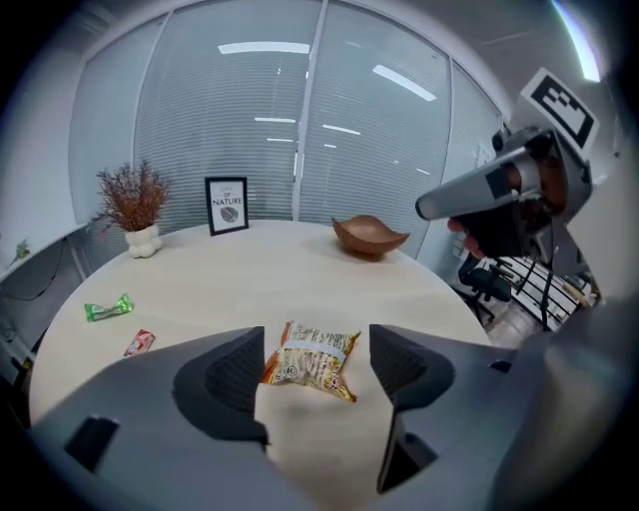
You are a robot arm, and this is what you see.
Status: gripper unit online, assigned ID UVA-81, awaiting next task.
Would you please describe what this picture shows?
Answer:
A gripper reaches over a pale round table holding several wrapped snacks, a brown bowl, a framed print and a white vase of reddish-brown dried stems, while another gripper device is held at the right.
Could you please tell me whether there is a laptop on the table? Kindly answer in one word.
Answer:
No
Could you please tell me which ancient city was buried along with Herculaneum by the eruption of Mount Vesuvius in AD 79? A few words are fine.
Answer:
The city of Pompeii
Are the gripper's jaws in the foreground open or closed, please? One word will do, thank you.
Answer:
Open
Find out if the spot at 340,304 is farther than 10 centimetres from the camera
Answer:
Yes
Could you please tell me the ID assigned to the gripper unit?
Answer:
The gripper unit's assigned ID is UVA-81.
